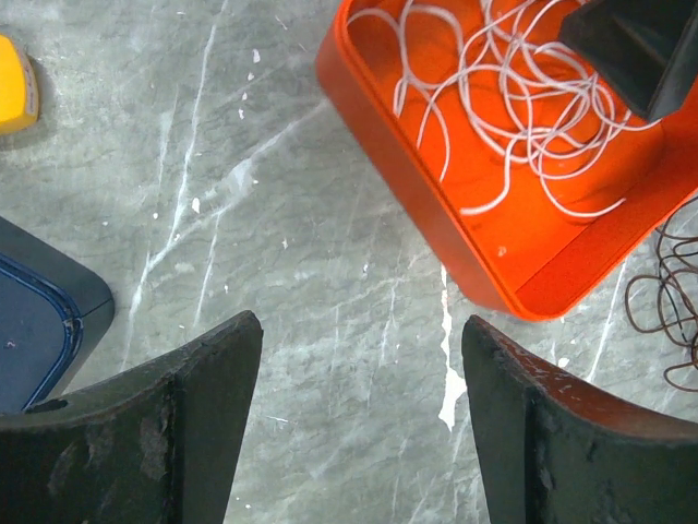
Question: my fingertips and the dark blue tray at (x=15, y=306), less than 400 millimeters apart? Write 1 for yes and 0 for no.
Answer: 1

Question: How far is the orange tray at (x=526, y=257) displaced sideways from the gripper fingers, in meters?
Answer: 0.097 meters to the right

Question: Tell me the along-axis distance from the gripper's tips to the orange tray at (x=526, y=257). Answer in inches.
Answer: About 4.4 inches

